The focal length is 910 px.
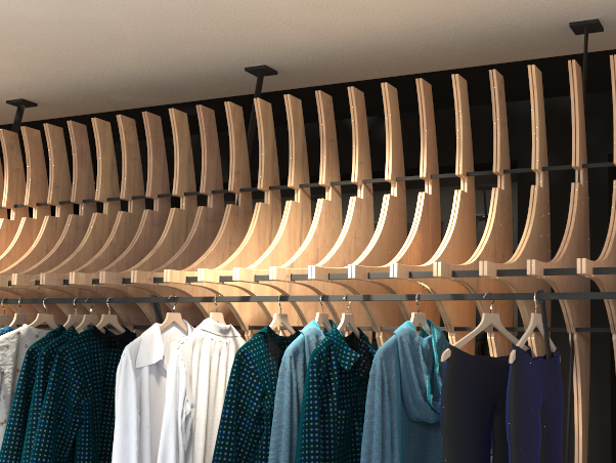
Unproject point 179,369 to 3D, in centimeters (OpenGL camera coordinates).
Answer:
(-53, -57, -378)

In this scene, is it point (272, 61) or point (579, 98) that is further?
point (272, 61)

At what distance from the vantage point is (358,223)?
14.8ft

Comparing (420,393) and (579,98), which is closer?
(420,393)

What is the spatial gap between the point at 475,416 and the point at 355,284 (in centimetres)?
93

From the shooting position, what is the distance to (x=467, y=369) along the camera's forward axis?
3328mm

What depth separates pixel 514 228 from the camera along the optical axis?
6407 mm

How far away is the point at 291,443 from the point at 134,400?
0.76m

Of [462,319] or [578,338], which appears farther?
[462,319]

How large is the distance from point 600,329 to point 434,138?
127 cm

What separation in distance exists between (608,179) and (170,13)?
119 inches

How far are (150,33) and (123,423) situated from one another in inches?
77.6

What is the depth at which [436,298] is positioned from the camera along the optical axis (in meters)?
3.57

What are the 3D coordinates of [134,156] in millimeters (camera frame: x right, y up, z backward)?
(-993, 431, -5305)

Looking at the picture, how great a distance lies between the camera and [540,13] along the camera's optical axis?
418cm

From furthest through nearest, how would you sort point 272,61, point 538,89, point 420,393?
point 272,61
point 538,89
point 420,393

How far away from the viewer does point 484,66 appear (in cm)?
538

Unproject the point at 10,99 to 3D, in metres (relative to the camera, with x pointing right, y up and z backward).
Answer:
(-1.91, 0.85, -6.03)

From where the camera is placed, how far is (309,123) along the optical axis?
6.89 meters

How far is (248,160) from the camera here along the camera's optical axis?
499 centimetres

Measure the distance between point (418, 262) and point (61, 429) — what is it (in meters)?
1.77

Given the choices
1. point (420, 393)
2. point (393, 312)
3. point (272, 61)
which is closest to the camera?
point (420, 393)

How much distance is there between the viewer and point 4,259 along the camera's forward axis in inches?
212
